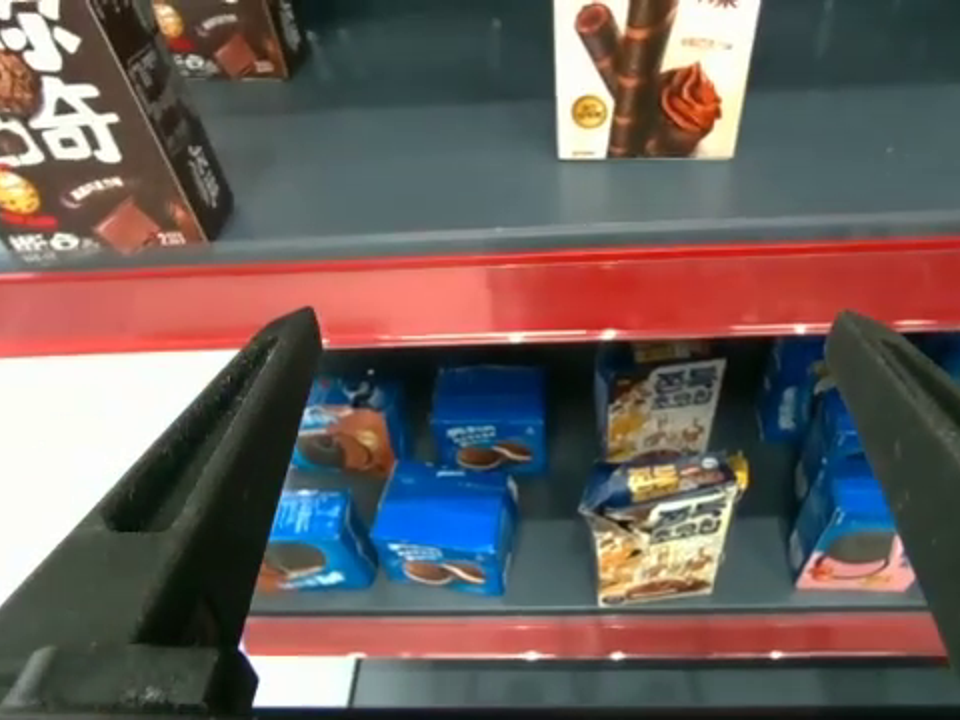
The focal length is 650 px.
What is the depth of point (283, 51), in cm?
40.6
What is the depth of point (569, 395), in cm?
73.0
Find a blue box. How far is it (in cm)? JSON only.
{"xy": [449, 509], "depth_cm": 55.9}
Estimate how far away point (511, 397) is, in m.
0.645
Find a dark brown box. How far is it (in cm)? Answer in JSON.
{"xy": [235, 39], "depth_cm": 39.9}
